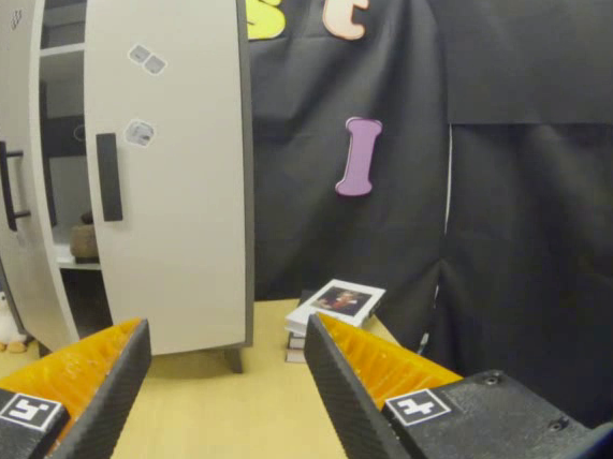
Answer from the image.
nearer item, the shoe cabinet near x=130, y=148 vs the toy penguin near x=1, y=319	the shoe cabinet
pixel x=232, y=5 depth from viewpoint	44.1 centimeters
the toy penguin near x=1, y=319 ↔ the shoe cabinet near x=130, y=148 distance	62.1 centimeters
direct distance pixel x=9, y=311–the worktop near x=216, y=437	57.3 centimeters
